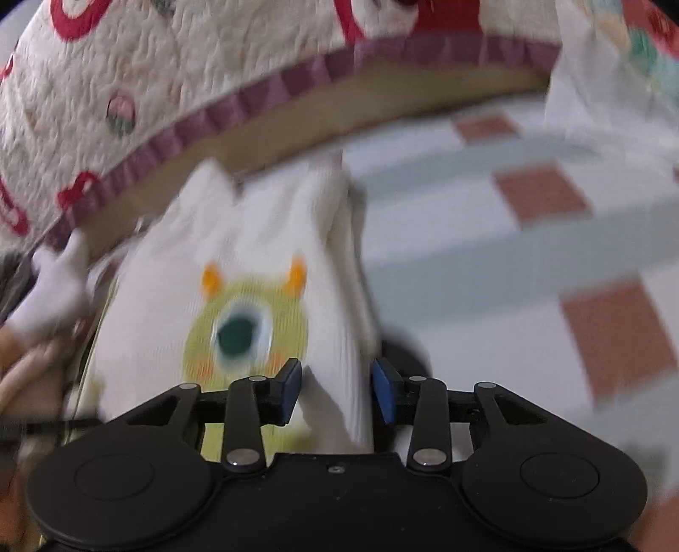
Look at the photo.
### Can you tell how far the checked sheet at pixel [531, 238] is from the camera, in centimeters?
18.5 cm

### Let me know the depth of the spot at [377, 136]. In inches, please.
14.0 in

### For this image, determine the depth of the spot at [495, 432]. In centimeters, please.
6.2 cm

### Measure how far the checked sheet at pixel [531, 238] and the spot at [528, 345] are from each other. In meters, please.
0.081 m

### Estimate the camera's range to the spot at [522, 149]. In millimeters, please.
242 mm

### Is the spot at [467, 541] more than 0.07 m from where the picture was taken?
no

